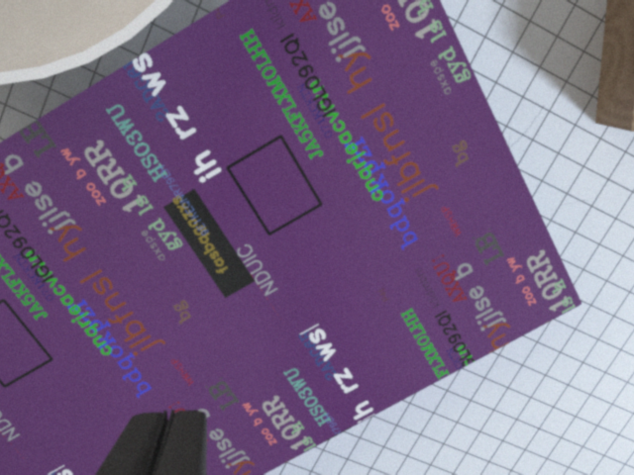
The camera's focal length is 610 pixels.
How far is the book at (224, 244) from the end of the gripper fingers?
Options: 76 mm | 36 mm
76 mm
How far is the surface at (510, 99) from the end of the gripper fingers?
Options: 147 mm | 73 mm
147 mm
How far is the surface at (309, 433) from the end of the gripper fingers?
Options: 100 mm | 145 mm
100 mm
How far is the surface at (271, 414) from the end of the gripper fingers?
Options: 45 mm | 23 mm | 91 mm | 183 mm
91 mm
